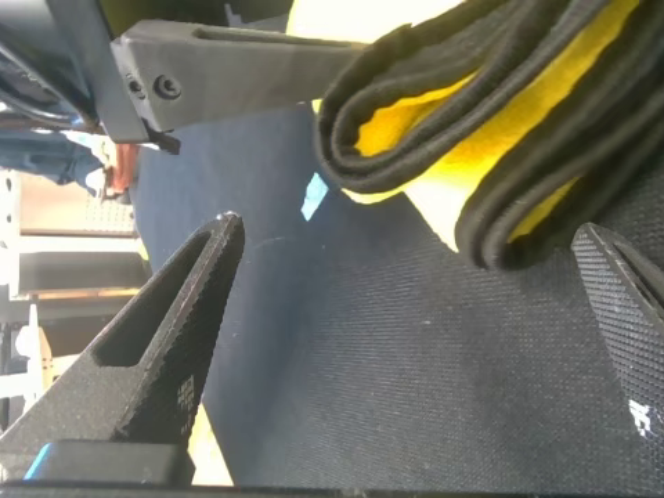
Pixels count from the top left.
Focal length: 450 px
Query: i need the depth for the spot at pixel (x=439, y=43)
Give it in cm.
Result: 12.0 centimeters.
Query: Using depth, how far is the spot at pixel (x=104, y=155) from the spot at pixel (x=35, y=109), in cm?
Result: 97.6 centimeters.
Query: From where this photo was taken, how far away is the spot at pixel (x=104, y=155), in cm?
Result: 104.4 centimeters.
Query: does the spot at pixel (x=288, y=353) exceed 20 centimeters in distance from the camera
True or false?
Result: True.
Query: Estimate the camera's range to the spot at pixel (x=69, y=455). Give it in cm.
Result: 6.7 centimeters.
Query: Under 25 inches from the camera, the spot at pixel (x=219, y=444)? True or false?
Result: True.
